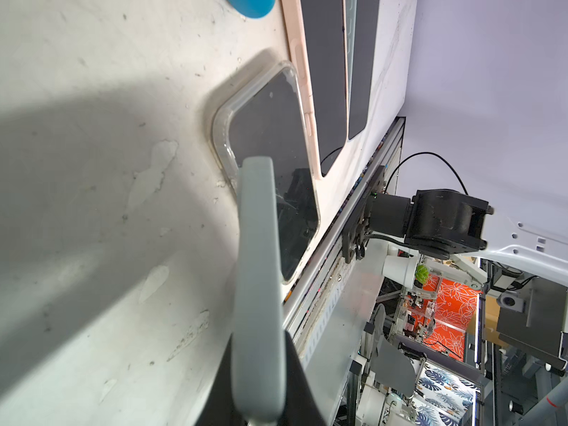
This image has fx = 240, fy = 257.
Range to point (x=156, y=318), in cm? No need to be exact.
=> ~11 cm
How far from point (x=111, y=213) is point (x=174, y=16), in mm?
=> ~76 mm
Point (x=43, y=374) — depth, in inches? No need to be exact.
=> ~3 in
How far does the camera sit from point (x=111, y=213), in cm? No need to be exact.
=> ~8 cm
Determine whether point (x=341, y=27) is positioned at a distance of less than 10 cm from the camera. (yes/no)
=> No
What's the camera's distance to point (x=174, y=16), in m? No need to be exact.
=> ~0.09 m
